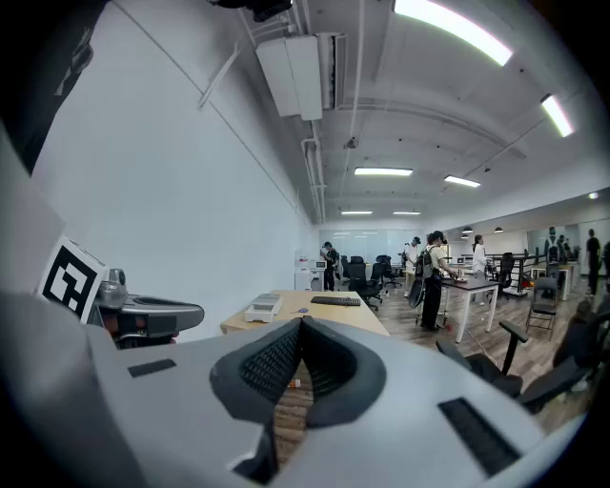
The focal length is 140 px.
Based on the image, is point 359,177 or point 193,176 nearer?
point 193,176

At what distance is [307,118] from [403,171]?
6.936ft

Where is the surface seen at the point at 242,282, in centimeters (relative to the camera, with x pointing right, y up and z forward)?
(-50.1, -28.6, 109.1)

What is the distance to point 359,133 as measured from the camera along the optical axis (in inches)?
92.52

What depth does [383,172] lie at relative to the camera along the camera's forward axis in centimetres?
247.4

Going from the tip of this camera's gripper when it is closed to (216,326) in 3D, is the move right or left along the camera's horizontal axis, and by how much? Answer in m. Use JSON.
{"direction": "left", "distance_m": 0.540}

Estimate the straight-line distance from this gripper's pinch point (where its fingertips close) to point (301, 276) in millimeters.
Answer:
2799

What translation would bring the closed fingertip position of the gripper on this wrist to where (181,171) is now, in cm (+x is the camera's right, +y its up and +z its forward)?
(-58.3, 41.8, 41.1)

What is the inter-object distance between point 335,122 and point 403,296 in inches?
174.15

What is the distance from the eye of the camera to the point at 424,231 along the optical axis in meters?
4.67

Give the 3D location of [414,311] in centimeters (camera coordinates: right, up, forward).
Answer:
(227.0, -133.2, 243.0)

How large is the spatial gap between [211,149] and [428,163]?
4.82 meters

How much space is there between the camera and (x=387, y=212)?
5.11 metres

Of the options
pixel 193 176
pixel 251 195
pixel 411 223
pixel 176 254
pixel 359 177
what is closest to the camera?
pixel 176 254

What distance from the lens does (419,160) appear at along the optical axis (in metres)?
2.88

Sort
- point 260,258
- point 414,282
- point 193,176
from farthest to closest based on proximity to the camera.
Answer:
point 414,282
point 260,258
point 193,176

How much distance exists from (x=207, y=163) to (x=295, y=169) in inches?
109.28

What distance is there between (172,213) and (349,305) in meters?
1.33

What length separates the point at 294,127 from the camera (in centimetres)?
214.2

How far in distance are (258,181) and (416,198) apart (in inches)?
242.58

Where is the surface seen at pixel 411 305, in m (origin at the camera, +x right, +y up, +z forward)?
(1.641, -0.901, 1.840)

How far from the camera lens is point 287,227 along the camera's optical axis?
2.43 meters

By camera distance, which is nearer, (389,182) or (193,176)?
(193,176)

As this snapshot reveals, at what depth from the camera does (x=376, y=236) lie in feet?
16.70

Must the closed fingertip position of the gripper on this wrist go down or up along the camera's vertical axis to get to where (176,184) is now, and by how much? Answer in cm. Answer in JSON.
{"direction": "up", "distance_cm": 34.4}

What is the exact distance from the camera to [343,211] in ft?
17.25

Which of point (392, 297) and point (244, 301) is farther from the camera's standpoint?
point (392, 297)
